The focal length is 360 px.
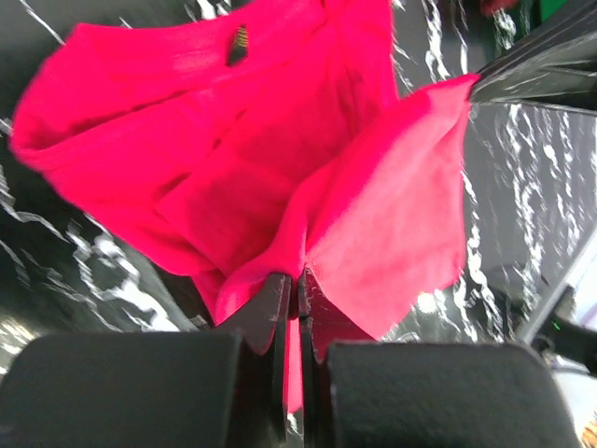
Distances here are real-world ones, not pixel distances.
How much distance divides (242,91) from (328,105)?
5.8cm

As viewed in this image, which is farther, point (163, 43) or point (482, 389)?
point (163, 43)

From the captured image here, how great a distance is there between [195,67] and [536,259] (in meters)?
0.57

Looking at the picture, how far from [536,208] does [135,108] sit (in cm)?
54.5

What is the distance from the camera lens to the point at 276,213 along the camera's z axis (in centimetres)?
21.2

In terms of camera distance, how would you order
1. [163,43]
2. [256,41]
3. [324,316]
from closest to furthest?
[324,316] → [163,43] → [256,41]

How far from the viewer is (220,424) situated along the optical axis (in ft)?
0.10

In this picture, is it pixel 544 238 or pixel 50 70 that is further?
pixel 544 238

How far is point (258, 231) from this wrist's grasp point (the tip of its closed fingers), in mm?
64

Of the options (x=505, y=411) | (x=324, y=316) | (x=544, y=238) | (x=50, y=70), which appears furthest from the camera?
(x=544, y=238)

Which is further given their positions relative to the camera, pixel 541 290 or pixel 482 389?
pixel 541 290

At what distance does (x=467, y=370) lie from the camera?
3.2 centimetres

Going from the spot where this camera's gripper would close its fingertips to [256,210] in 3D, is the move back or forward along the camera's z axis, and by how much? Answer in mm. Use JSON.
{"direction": "forward", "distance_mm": 60}

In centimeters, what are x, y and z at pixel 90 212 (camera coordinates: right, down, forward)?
(-10.2, -0.7, 17.6)

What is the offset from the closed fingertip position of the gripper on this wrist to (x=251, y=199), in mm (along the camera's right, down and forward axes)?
(-26, -35, 60)

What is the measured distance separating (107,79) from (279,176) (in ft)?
0.33

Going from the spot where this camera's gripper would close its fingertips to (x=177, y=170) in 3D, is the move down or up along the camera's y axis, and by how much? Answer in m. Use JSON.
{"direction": "up", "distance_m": 0.050}

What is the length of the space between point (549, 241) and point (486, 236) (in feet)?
0.70

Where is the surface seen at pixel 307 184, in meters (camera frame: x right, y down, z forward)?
(0.003, -0.019, 0.164)

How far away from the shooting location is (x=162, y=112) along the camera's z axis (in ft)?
0.61

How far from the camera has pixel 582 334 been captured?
58.6 centimetres

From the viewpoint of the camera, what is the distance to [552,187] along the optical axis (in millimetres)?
543

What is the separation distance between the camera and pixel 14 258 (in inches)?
6.64

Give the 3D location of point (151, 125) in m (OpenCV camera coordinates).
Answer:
(-0.075, -0.052, 0.184)

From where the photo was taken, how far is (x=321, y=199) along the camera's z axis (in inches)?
6.37

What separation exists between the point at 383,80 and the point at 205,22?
12.8 cm

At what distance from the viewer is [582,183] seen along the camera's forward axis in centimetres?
61.8
